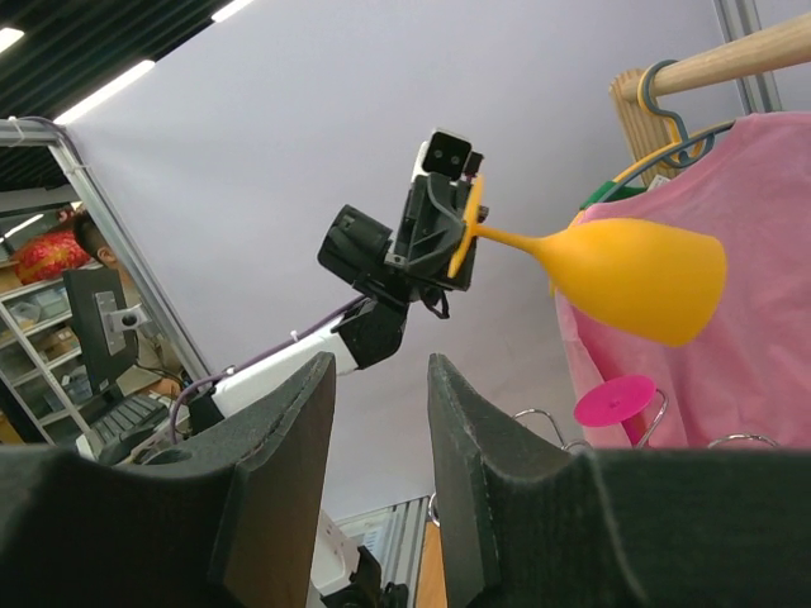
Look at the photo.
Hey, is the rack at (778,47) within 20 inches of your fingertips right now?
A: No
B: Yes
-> B
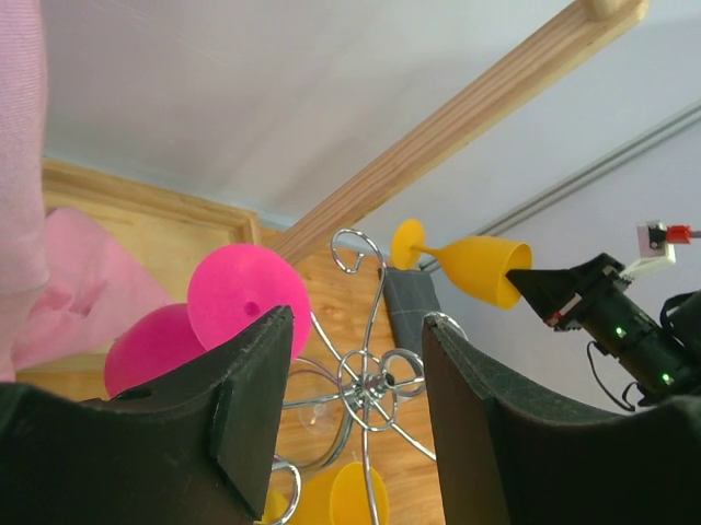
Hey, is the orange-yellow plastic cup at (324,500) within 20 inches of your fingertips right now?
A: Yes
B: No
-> A
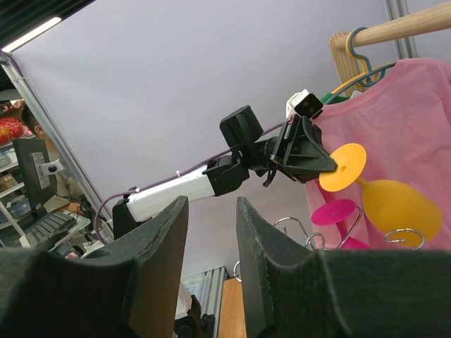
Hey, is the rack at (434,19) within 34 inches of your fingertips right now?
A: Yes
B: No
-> A
